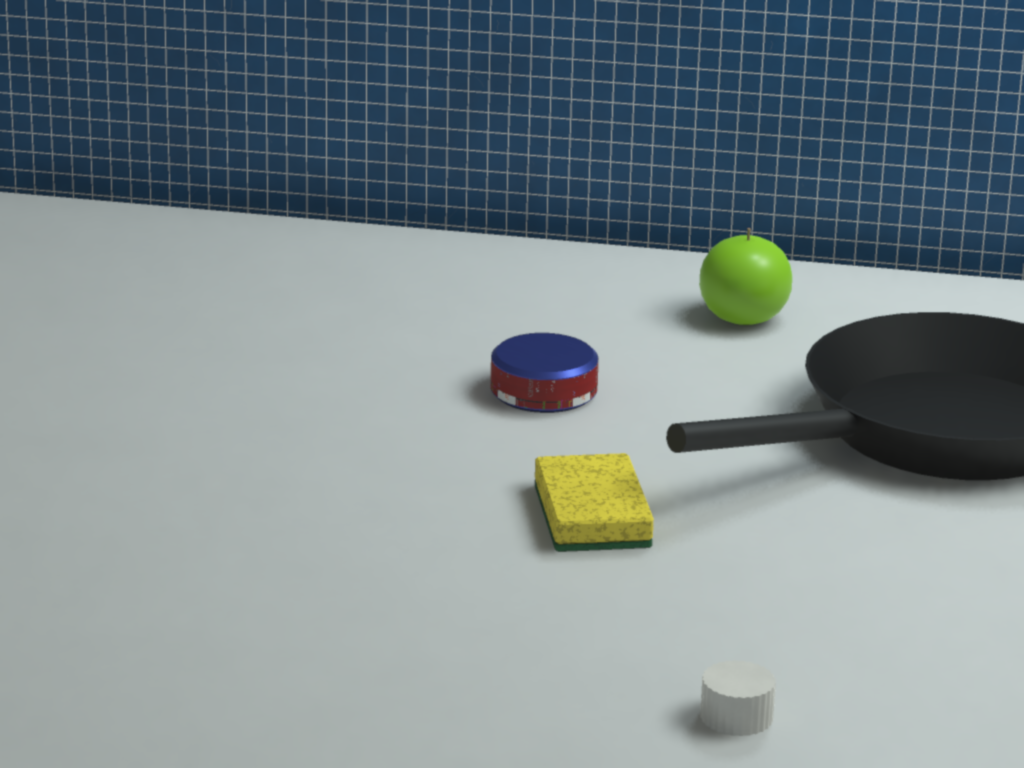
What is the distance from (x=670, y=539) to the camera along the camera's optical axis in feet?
6.829

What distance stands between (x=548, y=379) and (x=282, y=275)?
355 mm

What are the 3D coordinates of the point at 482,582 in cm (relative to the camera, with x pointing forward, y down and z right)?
(201.7, 13.8, -2.0)

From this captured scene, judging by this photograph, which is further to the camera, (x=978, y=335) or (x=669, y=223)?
(x=669, y=223)

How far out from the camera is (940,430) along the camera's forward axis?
224.8 centimetres

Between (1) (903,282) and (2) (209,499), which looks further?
(1) (903,282)

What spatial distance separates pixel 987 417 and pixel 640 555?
1.199 ft

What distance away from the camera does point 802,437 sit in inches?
84.63

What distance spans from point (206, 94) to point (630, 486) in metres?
0.733

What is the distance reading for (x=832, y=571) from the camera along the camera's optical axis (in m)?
2.043

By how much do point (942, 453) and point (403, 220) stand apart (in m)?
0.685

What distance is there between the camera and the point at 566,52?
8.422ft

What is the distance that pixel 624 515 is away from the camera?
6.763 ft

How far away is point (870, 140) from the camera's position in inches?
100.44

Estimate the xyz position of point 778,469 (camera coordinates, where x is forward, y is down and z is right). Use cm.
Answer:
(218.9, 6.4, 20.1)

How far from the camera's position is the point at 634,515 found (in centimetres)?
206.2

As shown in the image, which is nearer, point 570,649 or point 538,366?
point 570,649
